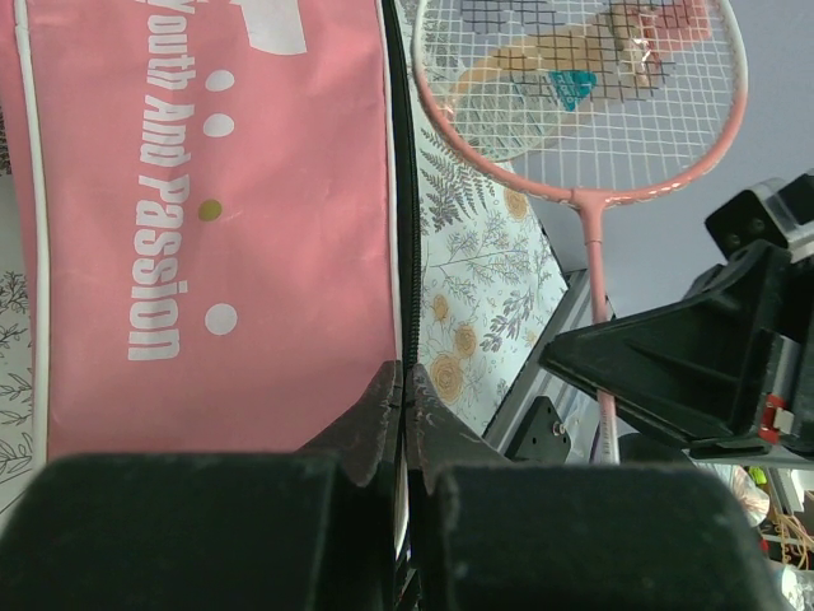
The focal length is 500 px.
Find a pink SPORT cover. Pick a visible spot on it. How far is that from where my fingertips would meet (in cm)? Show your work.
Where the fingertips would meet: pixel (402, 374), depth: about 14.9 cm
Pink SPORT cover: pixel (210, 153), depth: about 17.3 cm
Ahead = object depth - fingertip depth = 17.3 - 14.9 = 2.4 cm
Right of the fingertips: about -6.8 cm
Down from the fingertips: about -7.4 cm
Distance = sqrt(ahead^2 + right^2 + down^2) = sqrt(2.4^2 + (-6.8)^2 + (-7.4)^2) = 10.3 cm
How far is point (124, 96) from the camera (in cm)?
17.6
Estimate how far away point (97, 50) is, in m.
0.179
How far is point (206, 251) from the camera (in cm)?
16.2
